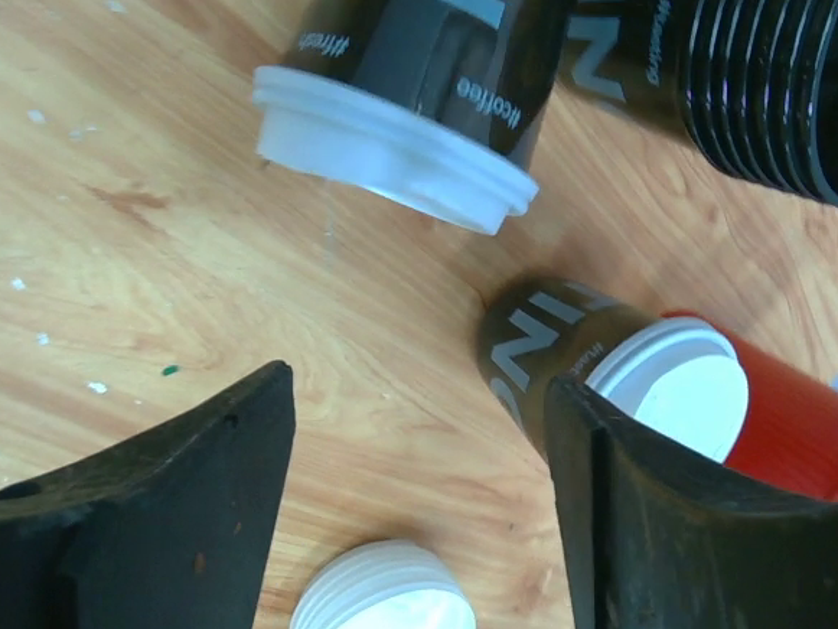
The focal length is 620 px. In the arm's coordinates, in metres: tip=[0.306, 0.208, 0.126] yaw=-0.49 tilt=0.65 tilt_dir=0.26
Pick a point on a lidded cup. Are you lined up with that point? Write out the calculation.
Lidded cup: pixel (427, 46)
Where the gripper would land, going straight down: (289, 240)
Error right in the picture ≈ 0.019 m
Error up in the picture ≈ 0.071 m
Picture right, in the arm's axes = (cos(yaw), sin(yaw)) = (cos(-0.49), sin(-0.49)) = (0.882, -0.471)
Picture up, in the arm's axes = (-sin(yaw), cos(yaw)) = (0.471, 0.882)
Move = error right * picture right + error up * picture up = 0.019 * (0.882, -0.471) + 0.071 * (0.471, 0.882) = (0.050, 0.054) m
Target = tip + move = (0.306, 0.208) + (0.050, 0.054) = (0.356, 0.262) m
Length of the move = sqrt(0.050^2 + 0.054^2) = 0.074 m
Lined up (within 0.02 m)? 0.074 >= 0.02, so no
